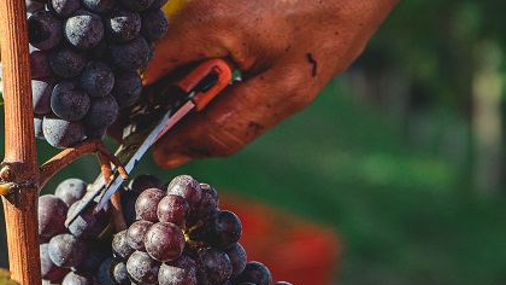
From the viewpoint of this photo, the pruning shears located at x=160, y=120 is 48.6 centimeters away.
